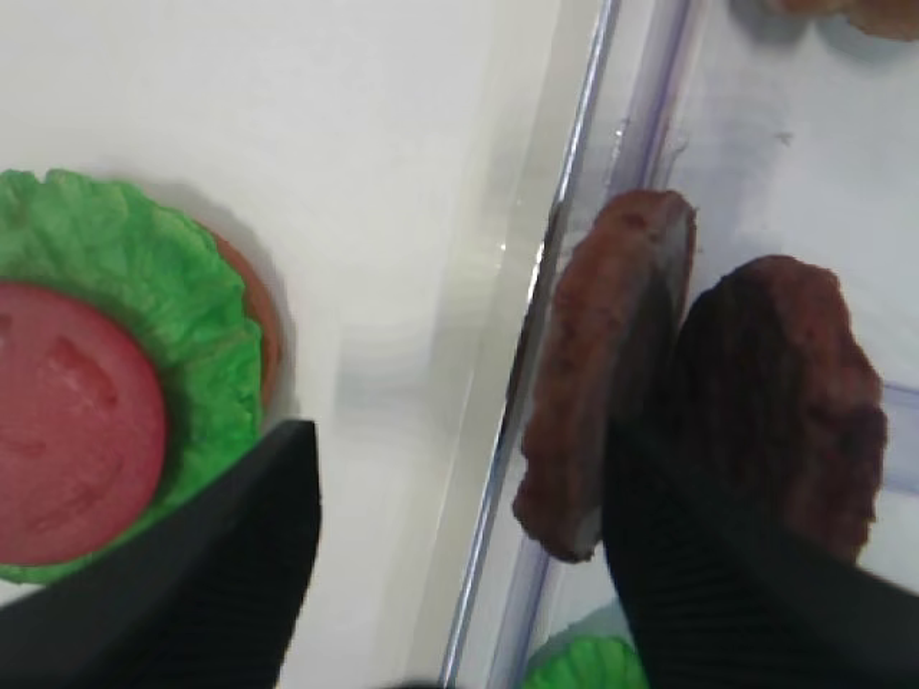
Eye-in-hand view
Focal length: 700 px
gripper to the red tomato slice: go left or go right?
left
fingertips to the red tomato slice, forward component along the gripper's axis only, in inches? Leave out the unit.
2.5
